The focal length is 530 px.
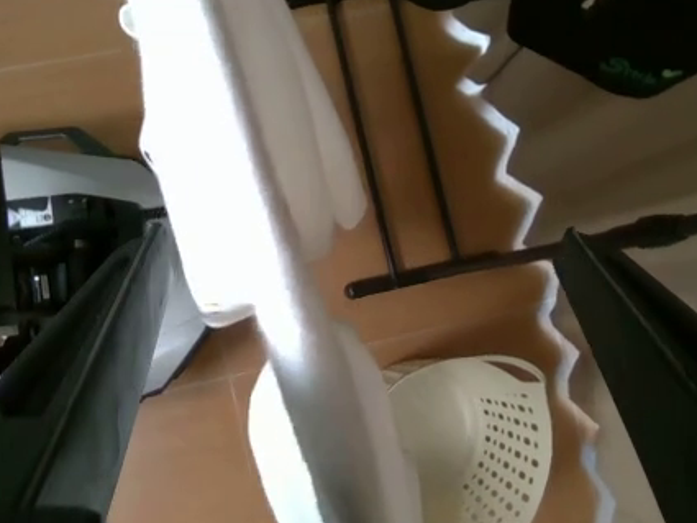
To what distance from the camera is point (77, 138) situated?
44.24 inches

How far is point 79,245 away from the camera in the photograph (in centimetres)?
101.6

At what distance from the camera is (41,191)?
3.312 ft

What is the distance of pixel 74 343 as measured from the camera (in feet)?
0.281

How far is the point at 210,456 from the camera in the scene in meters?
1.202

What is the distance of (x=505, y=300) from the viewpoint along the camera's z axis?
4.240 ft

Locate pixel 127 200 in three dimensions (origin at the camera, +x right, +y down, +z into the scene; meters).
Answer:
(-0.438, -0.120, 1.031)

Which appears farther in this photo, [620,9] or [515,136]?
[515,136]

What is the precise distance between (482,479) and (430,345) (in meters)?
0.313

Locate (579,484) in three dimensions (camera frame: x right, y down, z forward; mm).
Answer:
(553, 534, 1269)

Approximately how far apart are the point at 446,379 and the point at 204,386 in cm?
55.2

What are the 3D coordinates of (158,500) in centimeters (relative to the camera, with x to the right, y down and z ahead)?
(-43.5, 54.8, 117.6)

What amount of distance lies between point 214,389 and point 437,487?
0.543 m

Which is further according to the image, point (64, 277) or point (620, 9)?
point (64, 277)

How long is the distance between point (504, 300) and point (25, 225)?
106.0 cm

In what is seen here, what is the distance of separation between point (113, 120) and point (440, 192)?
2.546 ft

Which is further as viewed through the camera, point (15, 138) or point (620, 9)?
point (15, 138)

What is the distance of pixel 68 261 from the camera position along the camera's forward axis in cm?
101.0

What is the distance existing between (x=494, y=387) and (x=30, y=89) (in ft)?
3.966

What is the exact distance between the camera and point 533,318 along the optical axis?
1296 millimetres

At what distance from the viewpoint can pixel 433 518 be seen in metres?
1.081
